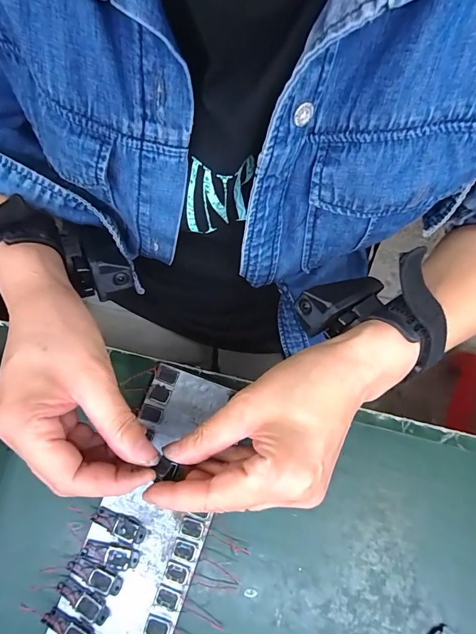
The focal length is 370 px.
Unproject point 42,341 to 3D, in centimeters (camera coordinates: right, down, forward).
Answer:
(-10.5, 1.4, 19.5)

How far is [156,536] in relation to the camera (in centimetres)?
25.6

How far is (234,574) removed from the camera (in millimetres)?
256

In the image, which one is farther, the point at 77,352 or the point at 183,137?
the point at 183,137

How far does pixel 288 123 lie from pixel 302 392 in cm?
13.6

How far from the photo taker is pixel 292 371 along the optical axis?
211mm

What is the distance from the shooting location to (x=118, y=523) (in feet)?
0.832

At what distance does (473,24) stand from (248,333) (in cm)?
33.0

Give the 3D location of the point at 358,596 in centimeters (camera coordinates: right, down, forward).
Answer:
(8.6, 20.0, 25.5)

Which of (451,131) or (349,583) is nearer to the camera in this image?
(451,131)

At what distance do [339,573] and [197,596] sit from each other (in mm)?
103

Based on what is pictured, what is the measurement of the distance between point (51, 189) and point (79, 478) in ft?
0.634

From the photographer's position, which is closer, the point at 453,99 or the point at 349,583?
the point at 453,99

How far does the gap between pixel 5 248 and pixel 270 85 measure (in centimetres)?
18.1

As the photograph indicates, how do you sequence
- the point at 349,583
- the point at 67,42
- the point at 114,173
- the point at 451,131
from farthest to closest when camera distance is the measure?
the point at 349,583, the point at 114,173, the point at 451,131, the point at 67,42

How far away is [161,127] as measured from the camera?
0.711 ft

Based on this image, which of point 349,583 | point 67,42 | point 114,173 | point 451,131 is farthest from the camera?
point 349,583

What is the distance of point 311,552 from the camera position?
0.264 m

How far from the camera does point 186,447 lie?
0.214 metres

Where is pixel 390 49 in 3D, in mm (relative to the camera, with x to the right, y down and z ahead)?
(68, -119, 179)

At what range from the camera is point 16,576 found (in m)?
0.247

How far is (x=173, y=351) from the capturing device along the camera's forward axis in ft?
1.479
